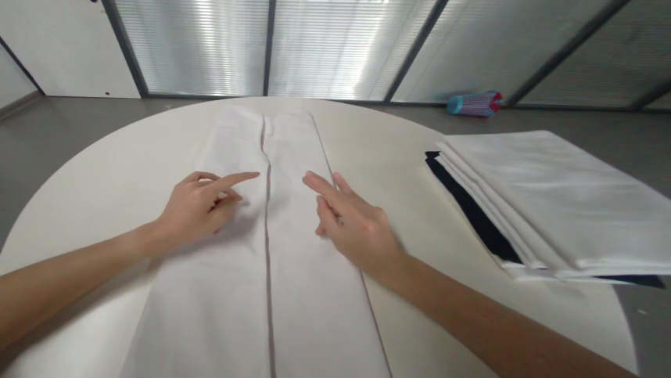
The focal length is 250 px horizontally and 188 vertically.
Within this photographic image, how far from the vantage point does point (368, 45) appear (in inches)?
247.43

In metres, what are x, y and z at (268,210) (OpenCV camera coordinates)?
(-0.092, 0.042, 0.350)

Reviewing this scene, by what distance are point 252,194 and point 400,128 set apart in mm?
441

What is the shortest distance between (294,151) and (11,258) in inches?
17.81

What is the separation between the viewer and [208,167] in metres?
0.382

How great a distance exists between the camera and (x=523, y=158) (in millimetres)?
395

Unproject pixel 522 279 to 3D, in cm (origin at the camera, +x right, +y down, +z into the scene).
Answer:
(20.0, 13.1, 39.7)

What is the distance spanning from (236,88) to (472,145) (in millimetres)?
6209

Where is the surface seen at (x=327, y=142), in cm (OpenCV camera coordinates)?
(-1.4, -12.6, 52.6)

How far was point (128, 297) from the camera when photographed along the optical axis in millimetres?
235

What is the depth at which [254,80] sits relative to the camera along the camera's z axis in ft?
15.864

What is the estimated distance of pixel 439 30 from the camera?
2.052m

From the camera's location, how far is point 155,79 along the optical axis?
249.9 centimetres

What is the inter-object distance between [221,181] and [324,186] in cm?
11.2

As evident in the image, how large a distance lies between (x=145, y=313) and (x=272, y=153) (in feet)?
1.112

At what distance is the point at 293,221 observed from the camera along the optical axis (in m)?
0.352

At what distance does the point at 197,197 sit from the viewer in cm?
23.9
